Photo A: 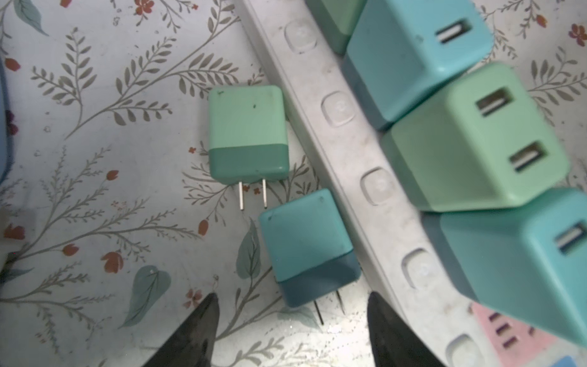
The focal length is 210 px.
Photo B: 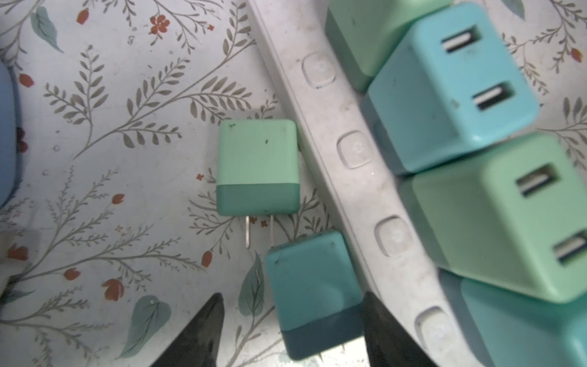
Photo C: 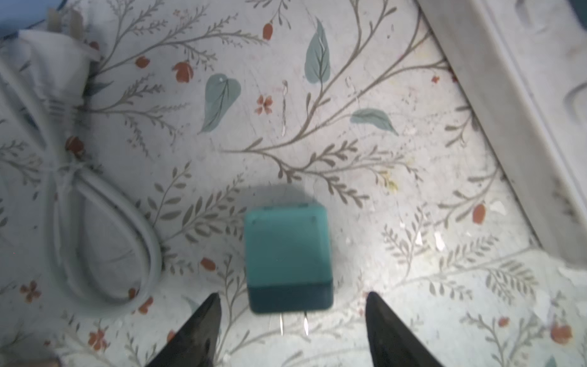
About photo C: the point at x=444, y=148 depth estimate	120 mm.
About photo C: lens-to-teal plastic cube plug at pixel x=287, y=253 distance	101 mm.
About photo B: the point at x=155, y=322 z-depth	117 mm.
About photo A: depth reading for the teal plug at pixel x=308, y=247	104 mm.
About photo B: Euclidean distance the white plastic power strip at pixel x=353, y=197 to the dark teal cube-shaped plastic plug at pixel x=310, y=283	43 mm.
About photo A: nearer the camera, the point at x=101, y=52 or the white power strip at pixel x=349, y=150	The white power strip at pixel x=349, y=150.
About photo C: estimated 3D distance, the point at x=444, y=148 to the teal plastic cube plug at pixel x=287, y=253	102 mm.
